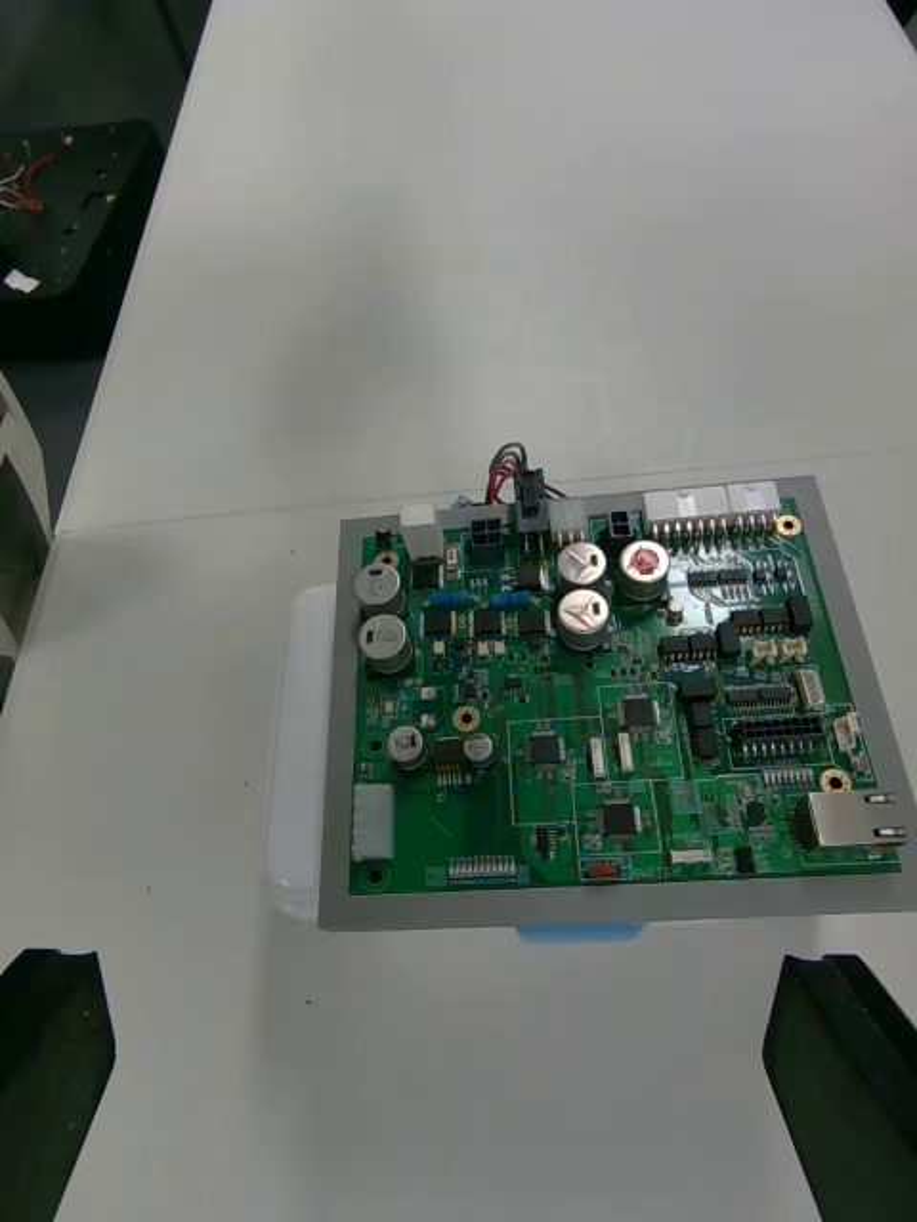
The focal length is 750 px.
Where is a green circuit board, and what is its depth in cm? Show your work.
Position in the image: (625, 757)
Edge pixels: (355, 707), (850, 695)
Apparent size = sqrt((850 - 355)^2 + (707 - 695)^2) = 495 px
True size ≈ 17.1 cm
Distance from the camera = focal length * true size / apparent size = 750 * 17.1 / 495 = 25.9 cm
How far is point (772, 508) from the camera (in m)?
0.282
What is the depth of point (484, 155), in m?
0.687
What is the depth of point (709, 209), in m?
0.608
